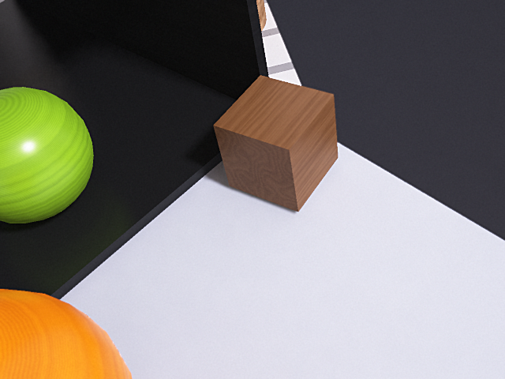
which one is more distant the spot at (403, 178) or the cube near (278, 140)
The spot at (403, 178).
Please report the distance between the lens and the spot at (473, 305).
0.22 m.
Please report the distance between the lens and the spot at (146, 128).
0.31 m.
